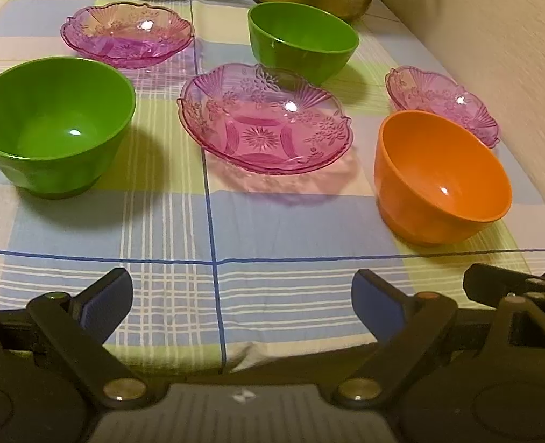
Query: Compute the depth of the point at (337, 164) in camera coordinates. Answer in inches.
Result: 16.5 in
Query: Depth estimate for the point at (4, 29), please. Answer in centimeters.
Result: 45.1 cm
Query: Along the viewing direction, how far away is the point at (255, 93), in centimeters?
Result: 44.1 cm
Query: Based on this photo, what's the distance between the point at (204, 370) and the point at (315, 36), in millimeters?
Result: 462 mm
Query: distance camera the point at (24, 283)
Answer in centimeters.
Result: 25.9 cm
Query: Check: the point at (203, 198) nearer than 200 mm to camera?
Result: No
